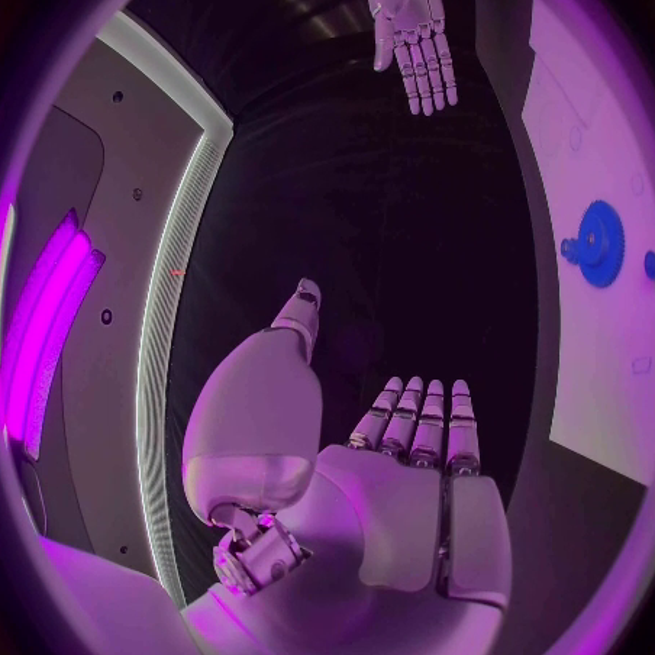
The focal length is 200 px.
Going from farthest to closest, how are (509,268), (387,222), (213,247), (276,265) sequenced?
1. (213,247)
2. (276,265)
3. (387,222)
4. (509,268)

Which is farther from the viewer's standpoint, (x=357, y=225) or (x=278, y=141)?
(x=278, y=141)

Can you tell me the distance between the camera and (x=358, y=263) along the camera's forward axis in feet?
2.187

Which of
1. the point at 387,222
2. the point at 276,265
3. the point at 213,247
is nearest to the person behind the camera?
the point at 387,222

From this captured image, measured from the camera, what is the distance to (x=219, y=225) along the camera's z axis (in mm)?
1170

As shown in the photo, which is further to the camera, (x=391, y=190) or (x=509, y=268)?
(x=391, y=190)

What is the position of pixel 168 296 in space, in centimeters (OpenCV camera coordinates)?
(-124.7, -20.3, 126.6)

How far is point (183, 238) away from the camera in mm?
1286

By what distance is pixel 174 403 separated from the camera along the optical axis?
4.029 ft

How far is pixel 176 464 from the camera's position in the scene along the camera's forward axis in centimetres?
117.0

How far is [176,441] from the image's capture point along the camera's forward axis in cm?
118.8

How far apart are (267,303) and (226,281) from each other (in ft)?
1.209

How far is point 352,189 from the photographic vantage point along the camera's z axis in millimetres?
735

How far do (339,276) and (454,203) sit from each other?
0.459 metres

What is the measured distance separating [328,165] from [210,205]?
1.049 m

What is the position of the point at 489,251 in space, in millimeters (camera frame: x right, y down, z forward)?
(494, -193, 468)

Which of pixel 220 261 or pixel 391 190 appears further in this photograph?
pixel 220 261

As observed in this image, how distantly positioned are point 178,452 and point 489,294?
1.943 metres

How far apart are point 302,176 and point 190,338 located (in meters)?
1.080

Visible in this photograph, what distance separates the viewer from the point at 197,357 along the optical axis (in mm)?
1100

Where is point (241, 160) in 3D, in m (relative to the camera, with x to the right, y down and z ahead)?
(-0.651, -0.998, 1.206)

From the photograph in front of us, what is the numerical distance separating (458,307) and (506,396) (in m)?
0.234

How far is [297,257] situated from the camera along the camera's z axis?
0.809 metres
